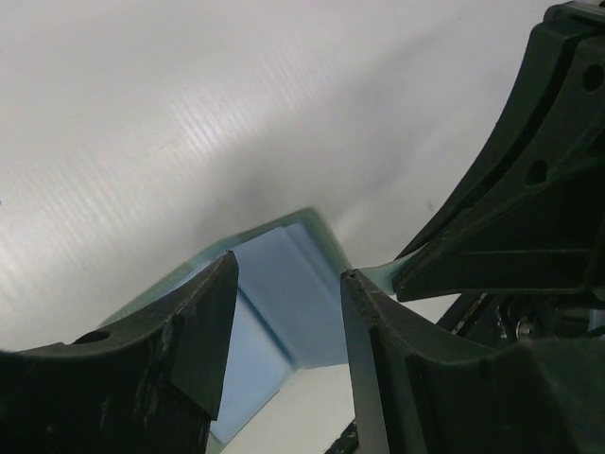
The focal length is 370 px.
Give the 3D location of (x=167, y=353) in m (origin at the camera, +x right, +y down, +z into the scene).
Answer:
(-0.028, 0.025, 0.076)

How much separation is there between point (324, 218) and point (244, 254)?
8.0cm

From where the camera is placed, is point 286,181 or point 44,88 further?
point 286,181

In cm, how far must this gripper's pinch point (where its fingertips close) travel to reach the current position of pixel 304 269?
4.3

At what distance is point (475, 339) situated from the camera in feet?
1.134

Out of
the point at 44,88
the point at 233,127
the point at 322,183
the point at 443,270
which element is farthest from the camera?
the point at 322,183

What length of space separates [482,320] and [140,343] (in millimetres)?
351

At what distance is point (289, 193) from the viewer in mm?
257

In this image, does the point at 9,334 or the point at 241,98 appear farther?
the point at 241,98

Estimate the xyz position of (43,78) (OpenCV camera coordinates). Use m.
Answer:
(-0.136, -0.080, 0.190)

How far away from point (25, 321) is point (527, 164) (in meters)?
0.234

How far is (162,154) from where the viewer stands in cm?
21.7

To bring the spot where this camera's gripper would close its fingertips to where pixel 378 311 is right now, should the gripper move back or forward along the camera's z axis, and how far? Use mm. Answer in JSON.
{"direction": "back", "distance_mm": 53}

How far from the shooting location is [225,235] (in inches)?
9.15

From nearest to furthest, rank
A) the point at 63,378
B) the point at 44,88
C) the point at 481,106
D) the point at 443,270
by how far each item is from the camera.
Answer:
the point at 63,378, the point at 443,270, the point at 44,88, the point at 481,106

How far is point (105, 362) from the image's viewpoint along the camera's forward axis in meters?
0.054

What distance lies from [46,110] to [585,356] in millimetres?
236

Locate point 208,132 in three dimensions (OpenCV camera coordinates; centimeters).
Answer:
(-6.1, -6.2, 23.2)

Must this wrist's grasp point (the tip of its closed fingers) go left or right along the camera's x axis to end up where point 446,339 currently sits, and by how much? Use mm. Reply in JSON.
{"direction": "right", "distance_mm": 36}

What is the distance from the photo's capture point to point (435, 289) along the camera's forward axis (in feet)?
0.569

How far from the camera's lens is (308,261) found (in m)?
0.189

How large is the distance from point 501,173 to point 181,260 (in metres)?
0.172

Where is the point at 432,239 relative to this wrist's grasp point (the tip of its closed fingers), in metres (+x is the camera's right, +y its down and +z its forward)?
(0.063, -0.015, 0.015)

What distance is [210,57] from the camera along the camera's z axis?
23.5 centimetres

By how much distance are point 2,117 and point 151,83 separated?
0.248ft

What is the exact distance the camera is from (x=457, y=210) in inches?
6.25

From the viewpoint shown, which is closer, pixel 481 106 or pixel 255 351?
pixel 255 351
